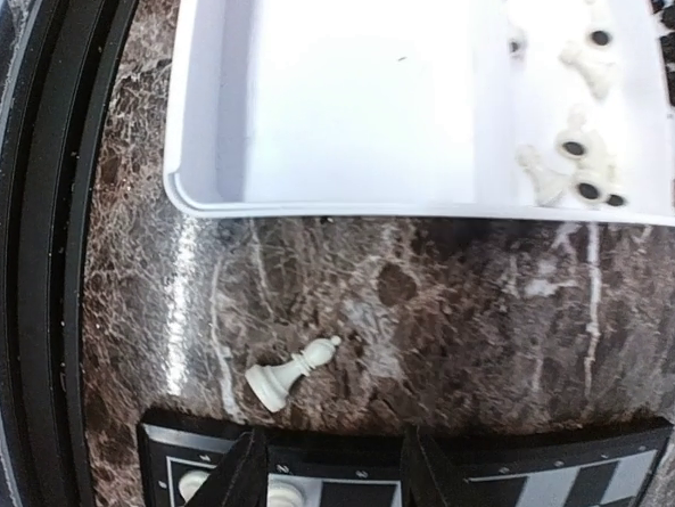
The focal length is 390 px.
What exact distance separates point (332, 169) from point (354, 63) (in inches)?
1.67

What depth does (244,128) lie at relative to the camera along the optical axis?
13.7 centimetres

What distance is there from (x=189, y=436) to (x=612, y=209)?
0.20 meters

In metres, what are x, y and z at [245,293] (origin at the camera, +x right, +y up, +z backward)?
(-0.035, -0.015, -0.146)

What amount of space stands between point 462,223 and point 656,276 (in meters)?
0.12

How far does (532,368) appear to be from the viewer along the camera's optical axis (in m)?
0.16

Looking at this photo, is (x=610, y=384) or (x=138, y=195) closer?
(x=138, y=195)

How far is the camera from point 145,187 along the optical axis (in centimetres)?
14.0

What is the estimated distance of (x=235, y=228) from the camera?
0.471ft

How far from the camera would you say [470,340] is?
0.505 ft

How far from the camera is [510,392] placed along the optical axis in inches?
6.23

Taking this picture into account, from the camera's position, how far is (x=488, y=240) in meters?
0.15

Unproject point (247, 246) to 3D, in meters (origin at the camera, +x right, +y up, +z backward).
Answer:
(-0.034, 0.003, -0.145)

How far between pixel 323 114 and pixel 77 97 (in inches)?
4.24

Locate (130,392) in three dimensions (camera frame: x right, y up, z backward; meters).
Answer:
(-0.091, -0.061, -0.148)

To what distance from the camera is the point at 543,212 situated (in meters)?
0.11

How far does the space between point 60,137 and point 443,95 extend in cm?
16.0

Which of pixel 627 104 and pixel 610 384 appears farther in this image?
pixel 610 384

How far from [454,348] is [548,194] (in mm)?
74

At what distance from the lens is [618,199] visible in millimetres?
138

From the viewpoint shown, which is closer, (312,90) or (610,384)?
(312,90)
